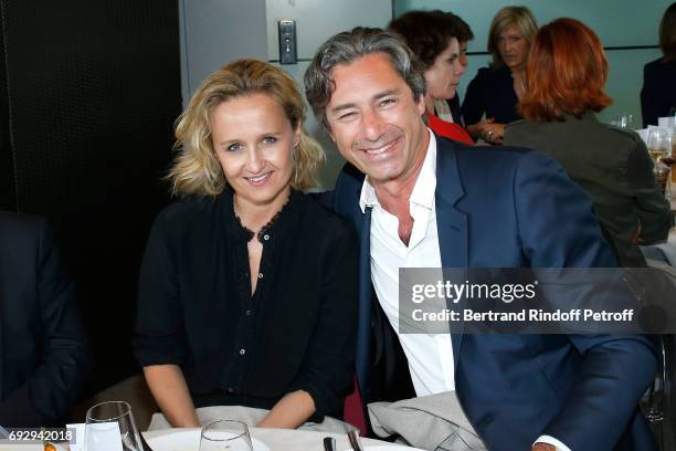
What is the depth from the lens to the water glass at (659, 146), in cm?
349.8
